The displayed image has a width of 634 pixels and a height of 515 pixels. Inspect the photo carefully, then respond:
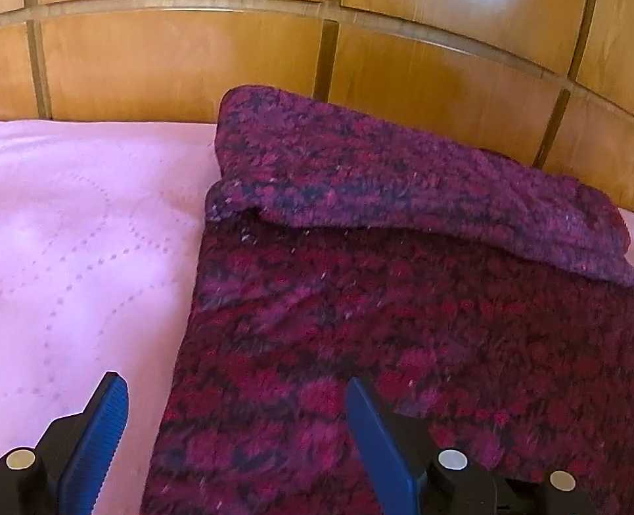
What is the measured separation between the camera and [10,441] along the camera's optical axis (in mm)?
130

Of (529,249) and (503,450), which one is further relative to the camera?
(529,249)

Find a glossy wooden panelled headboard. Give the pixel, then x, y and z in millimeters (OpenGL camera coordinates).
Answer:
(205, 44), at (-127, 271, -447)

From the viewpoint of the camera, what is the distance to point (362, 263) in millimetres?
256

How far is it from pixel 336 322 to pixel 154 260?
0.123m

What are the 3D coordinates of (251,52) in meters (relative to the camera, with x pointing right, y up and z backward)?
(-0.073, 0.261, -0.463)

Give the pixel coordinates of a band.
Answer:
(422, 182)

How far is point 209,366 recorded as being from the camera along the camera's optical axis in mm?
179

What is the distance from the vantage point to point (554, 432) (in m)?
0.185

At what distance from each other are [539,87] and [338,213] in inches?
18.95

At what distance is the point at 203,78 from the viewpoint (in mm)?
476

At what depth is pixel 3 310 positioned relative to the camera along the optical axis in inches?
7.25

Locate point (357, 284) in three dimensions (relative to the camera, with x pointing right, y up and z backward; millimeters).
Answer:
(25, -16, -243)

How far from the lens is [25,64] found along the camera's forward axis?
0.401 metres

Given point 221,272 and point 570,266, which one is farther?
point 570,266

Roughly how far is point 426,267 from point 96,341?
207 mm

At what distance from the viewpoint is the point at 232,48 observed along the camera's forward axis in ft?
1.497

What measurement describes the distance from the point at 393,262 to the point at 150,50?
1.341ft

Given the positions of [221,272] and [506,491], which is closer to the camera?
[506,491]
